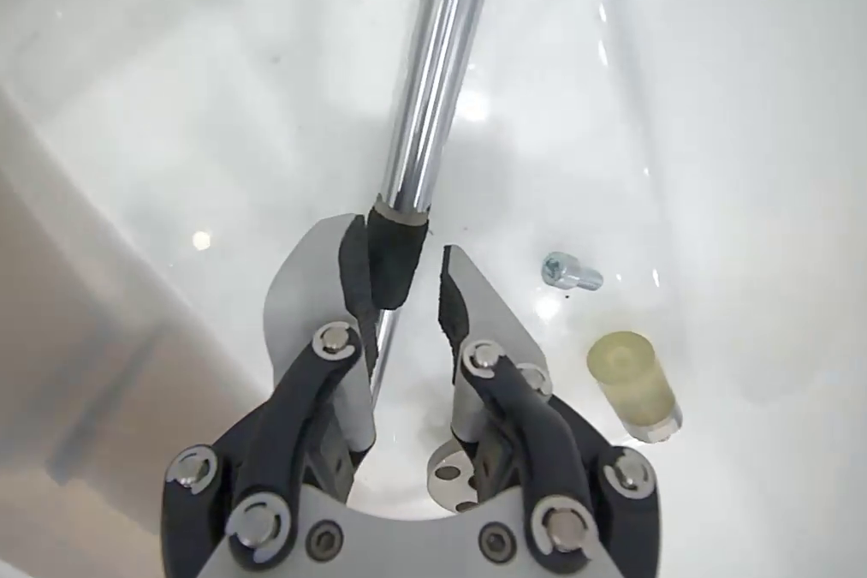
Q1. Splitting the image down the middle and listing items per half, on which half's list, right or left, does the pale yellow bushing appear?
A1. right

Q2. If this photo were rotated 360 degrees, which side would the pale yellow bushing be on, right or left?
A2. right

